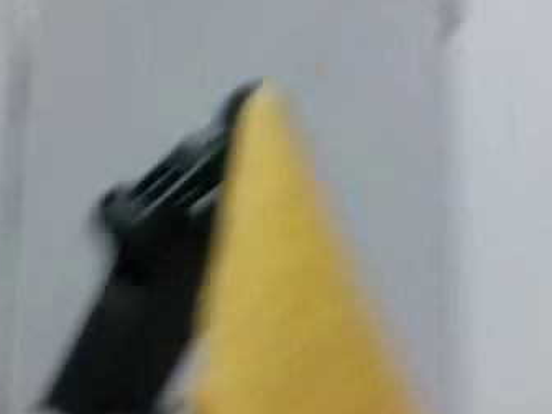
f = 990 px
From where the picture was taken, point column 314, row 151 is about 90 centimetres away.
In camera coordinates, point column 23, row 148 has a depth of 78 centimetres.
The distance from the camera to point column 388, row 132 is 94 centimetres.
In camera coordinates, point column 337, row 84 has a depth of 92 centimetres.
